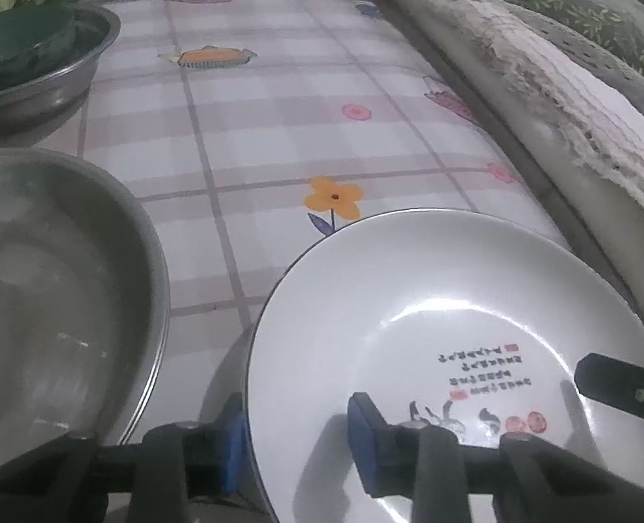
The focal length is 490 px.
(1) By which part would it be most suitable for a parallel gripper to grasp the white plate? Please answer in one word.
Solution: Rim
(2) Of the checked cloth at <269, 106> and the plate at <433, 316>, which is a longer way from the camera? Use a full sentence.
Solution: Depth comparison of the checked cloth at <269, 106> and the plate at <433, 316>: the farther is the checked cloth.
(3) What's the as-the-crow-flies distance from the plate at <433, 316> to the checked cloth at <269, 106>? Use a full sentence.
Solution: The direct distance between the plate at <433, 316> and the checked cloth at <269, 106> works out to 0.192 m.
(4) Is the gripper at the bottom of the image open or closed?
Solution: It is open.
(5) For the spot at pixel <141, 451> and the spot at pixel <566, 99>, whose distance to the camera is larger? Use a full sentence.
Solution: Given the spot at pixel <141, 451> and the spot at pixel <566, 99>, the farther one from the lens is the spot at pixel <566, 99>.
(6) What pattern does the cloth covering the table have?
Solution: Checks with flowers and fish
